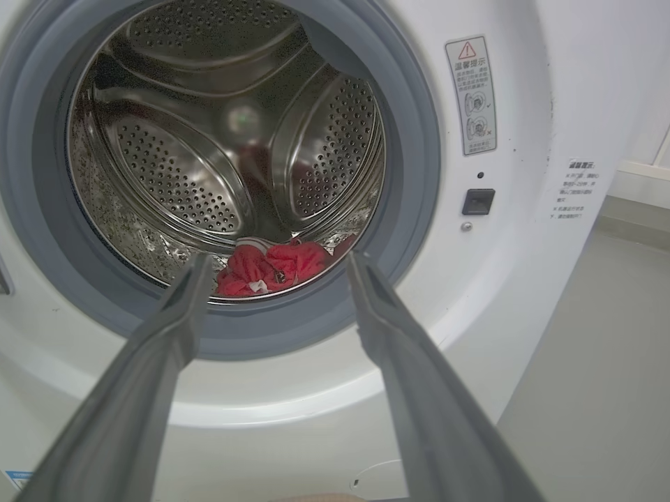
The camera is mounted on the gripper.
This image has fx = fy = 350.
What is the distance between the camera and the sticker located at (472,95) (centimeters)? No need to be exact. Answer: 24
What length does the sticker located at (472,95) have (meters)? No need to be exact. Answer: 0.08
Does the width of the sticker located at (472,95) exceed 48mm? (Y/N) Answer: N
